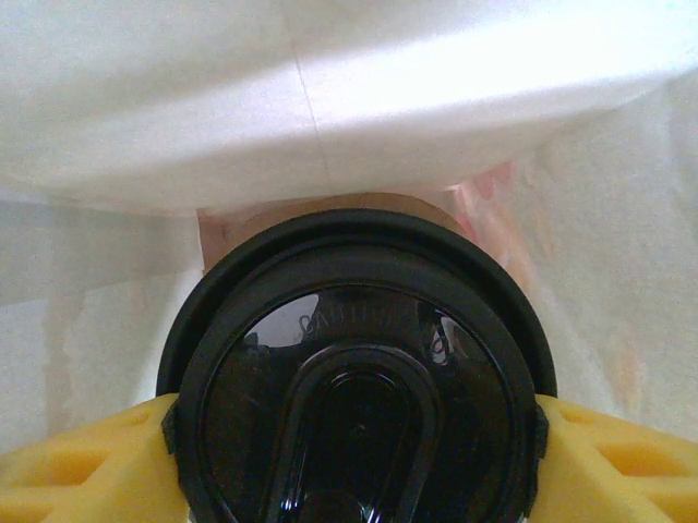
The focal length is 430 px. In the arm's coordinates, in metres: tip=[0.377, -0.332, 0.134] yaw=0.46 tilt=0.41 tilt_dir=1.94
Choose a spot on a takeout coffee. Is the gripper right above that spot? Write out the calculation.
Takeout coffee: pixel (360, 381)
Spot straight below the gripper: (356, 420)
Offset right in the picture ≈ 0.000 m
Offset up in the picture ≈ 0.012 m
Picture right, in the arm's axes = (cos(yaw), sin(yaw)) = (cos(0.46), sin(0.46)) = (0.896, 0.444)
Picture up, in the arm's axes = (-sin(yaw), cos(yaw)) = (-0.444, 0.896)
Move = offset right * picture right + offset up * picture up = 0.000 * (0.896, 0.444) + 0.012 * (-0.444, 0.896) = (-0.005, 0.011) m
Goal = tip + move = (0.377, -0.332) + (-0.005, 0.011) = (0.372, -0.321) m
Distance to move = sqrt((-0.005)^2 + 0.011^2) = 0.012 m
Lined up (within 0.02 m)? 0.012 < 0.02, so yes
